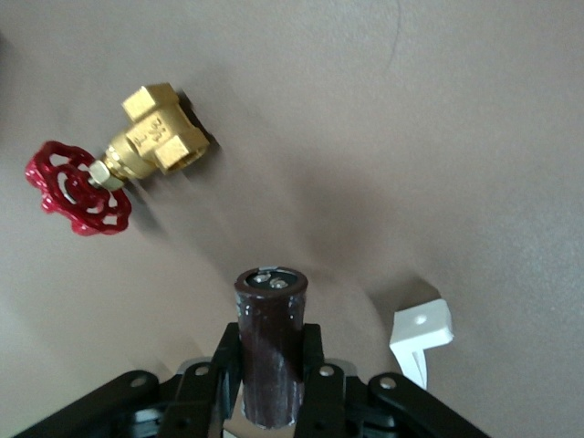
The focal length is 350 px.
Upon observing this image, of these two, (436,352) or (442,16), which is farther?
(436,352)

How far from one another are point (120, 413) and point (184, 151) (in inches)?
4.01

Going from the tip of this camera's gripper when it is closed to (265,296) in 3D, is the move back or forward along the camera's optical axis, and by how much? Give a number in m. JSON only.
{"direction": "back", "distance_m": 0.035}

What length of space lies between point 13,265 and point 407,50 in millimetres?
280

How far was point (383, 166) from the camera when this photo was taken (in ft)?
0.51

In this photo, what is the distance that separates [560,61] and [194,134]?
0.15 metres

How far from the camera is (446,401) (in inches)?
7.21

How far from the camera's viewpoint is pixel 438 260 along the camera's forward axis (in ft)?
0.53

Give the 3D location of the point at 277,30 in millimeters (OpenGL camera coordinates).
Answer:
(-7, 81, -149)

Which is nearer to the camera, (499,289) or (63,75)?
(499,289)

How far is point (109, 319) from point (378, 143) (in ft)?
0.67

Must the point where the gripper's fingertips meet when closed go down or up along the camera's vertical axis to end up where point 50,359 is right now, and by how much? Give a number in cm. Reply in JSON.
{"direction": "down", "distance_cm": 4.1}

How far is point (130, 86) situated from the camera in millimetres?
176

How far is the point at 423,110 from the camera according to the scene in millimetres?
143

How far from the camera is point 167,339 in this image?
225 mm

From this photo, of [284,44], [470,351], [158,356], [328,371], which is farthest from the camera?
[158,356]

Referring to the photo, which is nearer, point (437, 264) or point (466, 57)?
point (466, 57)

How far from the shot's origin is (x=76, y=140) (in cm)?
19.5

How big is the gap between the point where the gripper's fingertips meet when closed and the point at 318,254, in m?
0.05

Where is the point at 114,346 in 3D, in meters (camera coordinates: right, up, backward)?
(-0.124, -0.085, -0.241)

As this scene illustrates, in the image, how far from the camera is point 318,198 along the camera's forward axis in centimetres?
16.7

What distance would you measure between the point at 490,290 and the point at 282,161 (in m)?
0.11

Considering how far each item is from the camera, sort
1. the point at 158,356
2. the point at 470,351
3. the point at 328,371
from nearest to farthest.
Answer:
the point at 328,371, the point at 470,351, the point at 158,356

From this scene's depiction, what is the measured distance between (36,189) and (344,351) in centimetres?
20.8

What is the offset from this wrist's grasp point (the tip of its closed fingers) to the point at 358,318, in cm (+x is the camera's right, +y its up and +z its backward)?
(4.3, 1.3, -1.7)

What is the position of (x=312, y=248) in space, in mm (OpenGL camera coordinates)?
(9, -13, -176)

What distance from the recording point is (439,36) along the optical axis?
0.13 m
